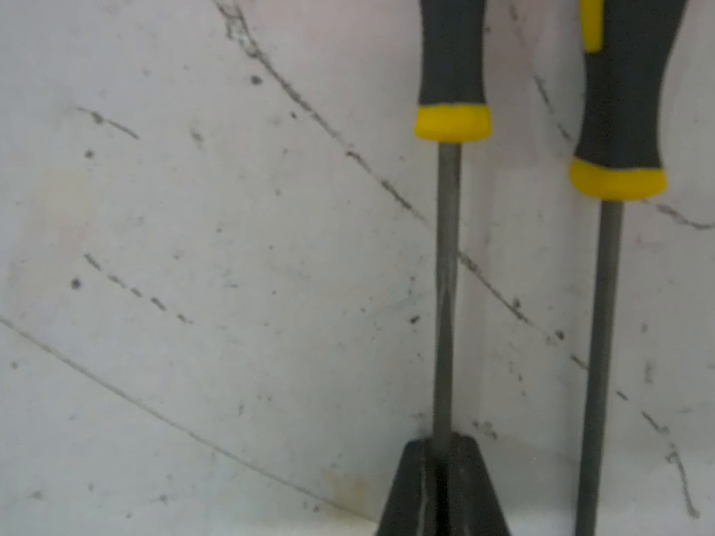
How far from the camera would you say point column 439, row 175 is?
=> Around 3.0 inches.
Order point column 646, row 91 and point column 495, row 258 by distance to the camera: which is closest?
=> Point column 646, row 91 is nearer the lens.
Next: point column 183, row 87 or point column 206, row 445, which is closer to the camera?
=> The closer one is point column 183, row 87.
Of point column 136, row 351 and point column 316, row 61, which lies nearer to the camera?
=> Looks like point column 316, row 61.
